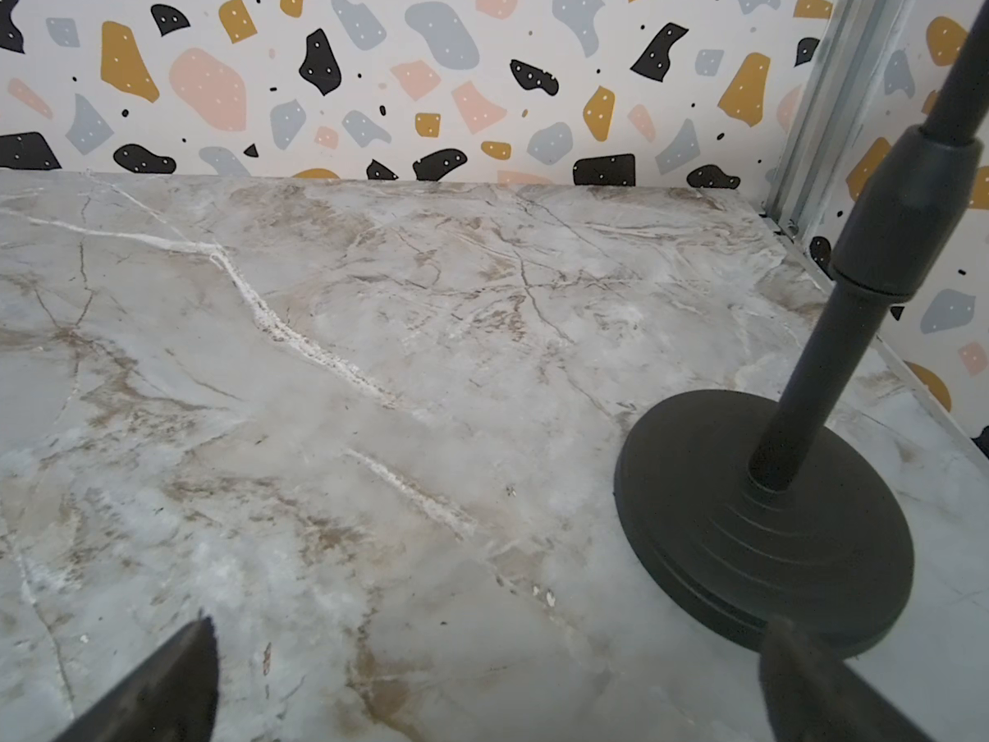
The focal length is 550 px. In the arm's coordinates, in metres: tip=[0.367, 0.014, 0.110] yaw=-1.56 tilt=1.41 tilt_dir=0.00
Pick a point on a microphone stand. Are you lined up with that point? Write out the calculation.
Microphone stand: pixel (695, 511)
Going straight down, the gripper lands: below the picture
Offset right in the picture ≈ 0.087 m
Offset up in the picture ≈ 0.088 m
Picture right, in the arm's axes = (cos(yaw), sin(yaw)) = (cos(-1.56), sin(-1.56)) = (0.011, -1.000)
Picture up, in the arm's axes = (-sin(yaw), cos(yaw)) = (1.000, 0.011)
Move = offset right × picture right + offset up × picture up = 0.087 × (0.011, -1.000) + 0.088 × (1.000, 0.011) = (0.089, -0.086) m
Target = tip + move = (0.367, 0.014) + (0.089, -0.086) = (0.456, -0.072) m
Distance to move = √(0.089² + (-0.086)²) = 0.124 m
Lined up (within 0.02 m)? 0.124 ≥ 0.02, so no
